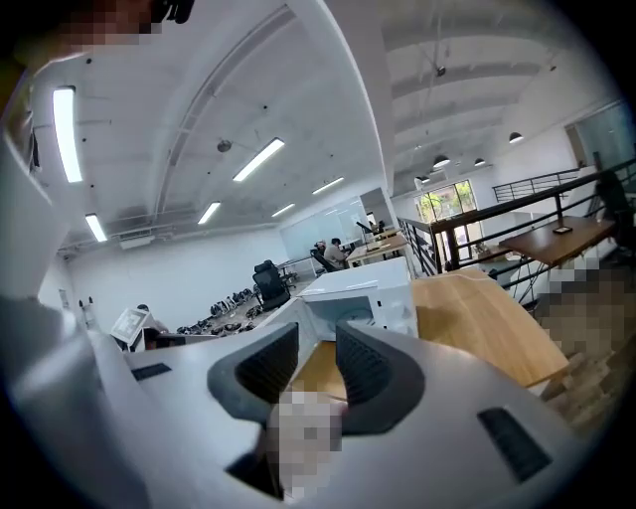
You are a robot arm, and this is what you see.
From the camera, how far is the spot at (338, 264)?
306.4 centimetres
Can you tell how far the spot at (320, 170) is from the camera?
465.2 centimetres
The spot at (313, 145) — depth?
329.2 centimetres
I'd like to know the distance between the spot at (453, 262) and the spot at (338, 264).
218.4 centimetres
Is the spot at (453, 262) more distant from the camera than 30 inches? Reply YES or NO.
YES
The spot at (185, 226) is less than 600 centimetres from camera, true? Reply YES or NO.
YES
